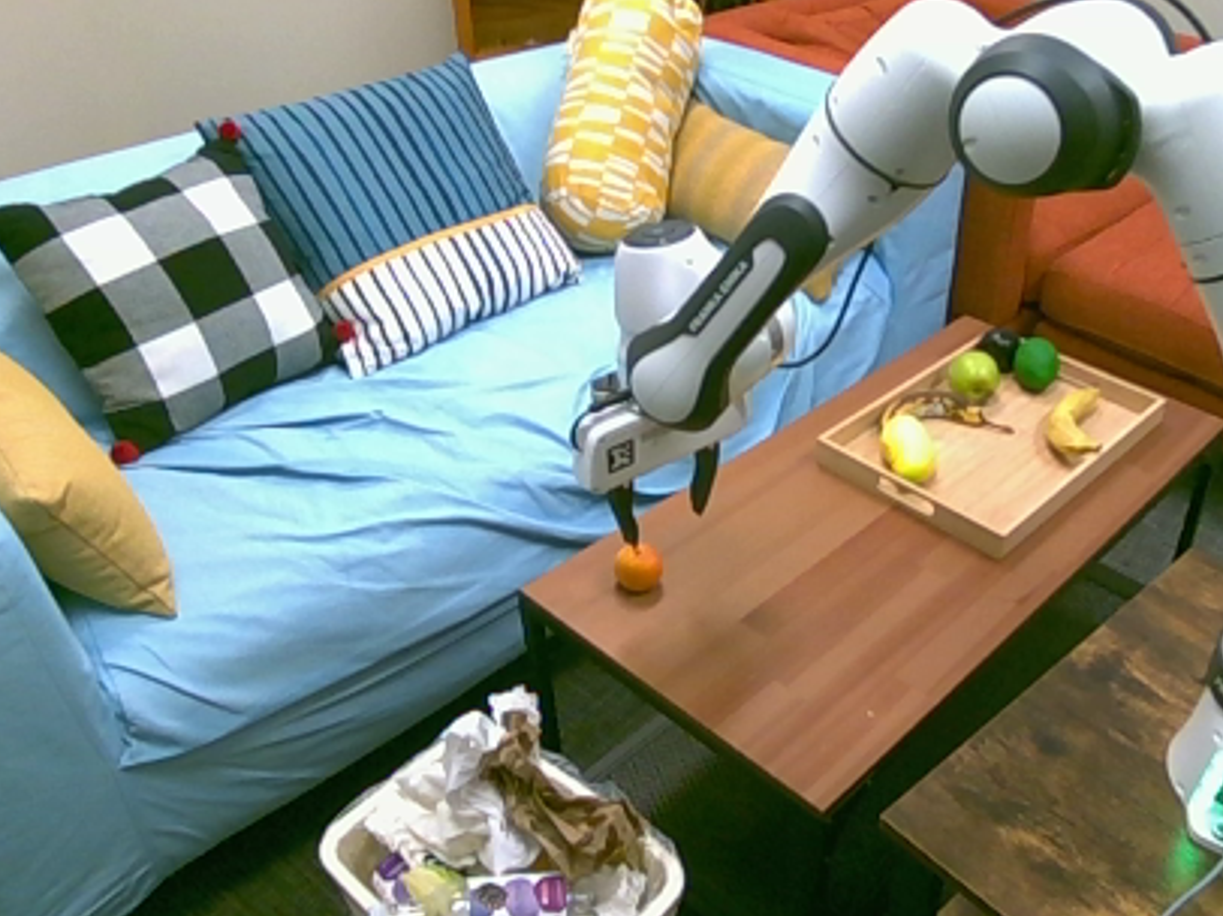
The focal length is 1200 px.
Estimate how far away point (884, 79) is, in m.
0.86
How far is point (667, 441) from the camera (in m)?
1.22
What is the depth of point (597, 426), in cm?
116.2
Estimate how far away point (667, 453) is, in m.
1.23
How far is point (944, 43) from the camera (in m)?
0.84
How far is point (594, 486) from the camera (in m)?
1.19
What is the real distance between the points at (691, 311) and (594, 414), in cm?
21.6
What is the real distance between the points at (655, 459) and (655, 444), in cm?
1.8
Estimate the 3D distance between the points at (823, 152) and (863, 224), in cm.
6.3
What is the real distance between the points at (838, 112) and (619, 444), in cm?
42.9
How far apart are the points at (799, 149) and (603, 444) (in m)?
0.38
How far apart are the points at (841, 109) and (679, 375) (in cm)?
25.8
